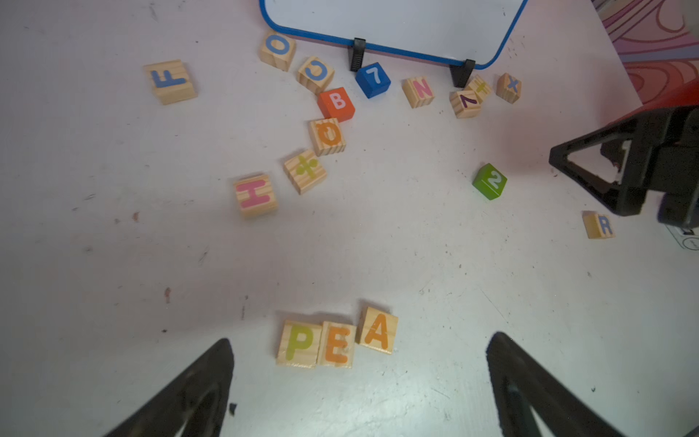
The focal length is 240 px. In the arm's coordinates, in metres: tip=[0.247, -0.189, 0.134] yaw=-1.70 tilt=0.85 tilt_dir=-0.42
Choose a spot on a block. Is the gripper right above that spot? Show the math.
Block: pixel (377, 330)
Where the gripper would land: (307, 329)
Error right in the picture ≈ 0.059 m
Error up in the picture ≈ -0.002 m
Picture right, in the arm's axes = (cos(yaw), sin(yaw)) = (cos(-1.70), sin(-1.70)) = (-0.129, -0.992)
Picture up, in the arm's axes = (-sin(yaw), cos(yaw)) = (0.992, -0.129)
Move = error right × picture right + error up × picture up = 0.059 × (-0.129, -0.992) + (-0.002) × (0.992, -0.129) = (-0.010, -0.058) m
New position = tip + move = (0.247, -0.189) + (-0.010, -0.058) = (0.237, -0.247) m
Length of the move = √((-0.010)² + (-0.058)²) = 0.059 m
Lined up (within 0.02 m)? 0.059 ≥ 0.02, so no
